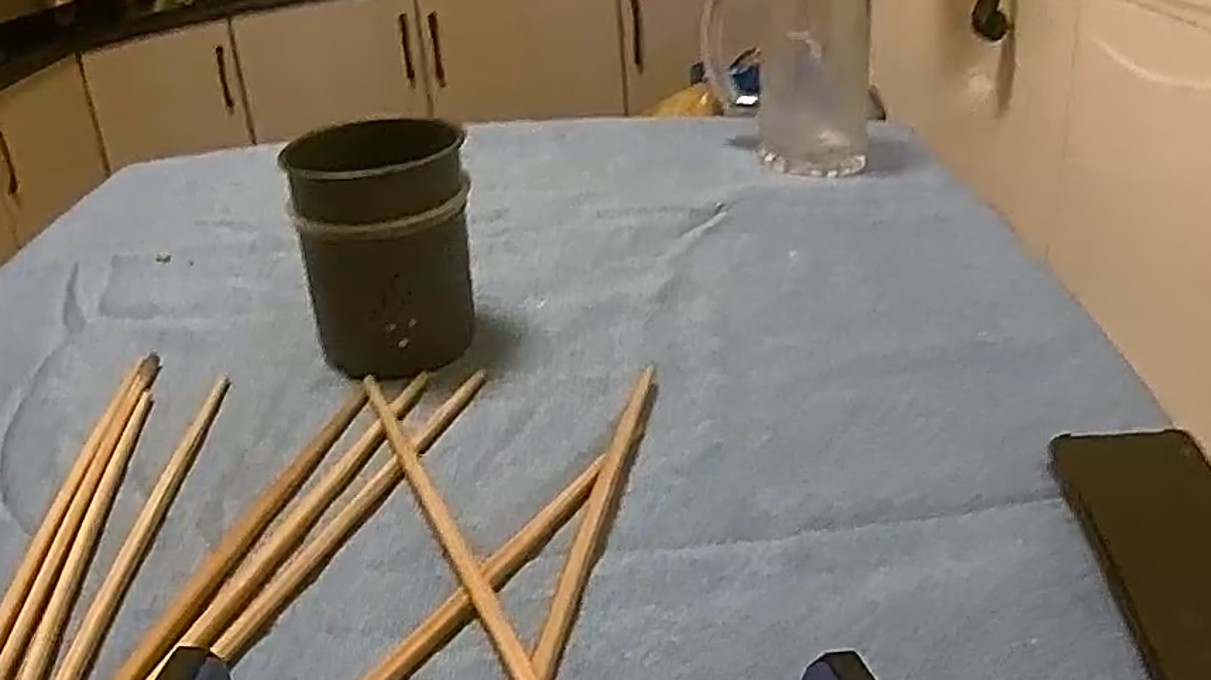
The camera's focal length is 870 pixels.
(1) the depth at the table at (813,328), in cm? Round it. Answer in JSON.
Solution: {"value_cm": 42}
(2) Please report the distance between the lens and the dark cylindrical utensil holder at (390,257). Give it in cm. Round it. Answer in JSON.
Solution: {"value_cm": 36}
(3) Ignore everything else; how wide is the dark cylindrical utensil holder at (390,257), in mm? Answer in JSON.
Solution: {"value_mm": 75}
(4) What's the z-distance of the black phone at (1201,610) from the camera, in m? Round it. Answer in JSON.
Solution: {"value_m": 0.23}
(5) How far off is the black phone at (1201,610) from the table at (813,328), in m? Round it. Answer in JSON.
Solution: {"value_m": 0.24}
